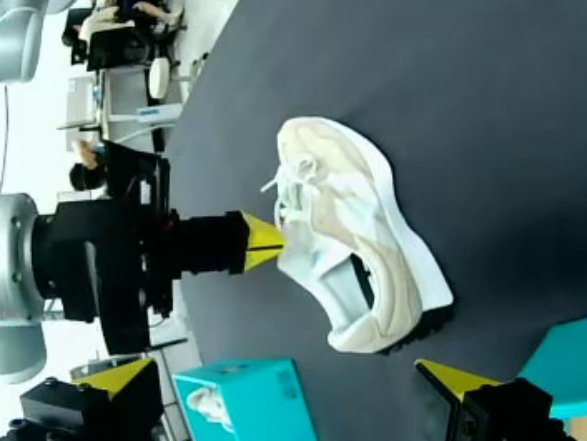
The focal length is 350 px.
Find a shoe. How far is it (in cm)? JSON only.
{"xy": [346, 200], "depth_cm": 32.4}
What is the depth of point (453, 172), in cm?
29.9
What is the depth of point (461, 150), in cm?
28.8
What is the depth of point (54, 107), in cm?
311.3
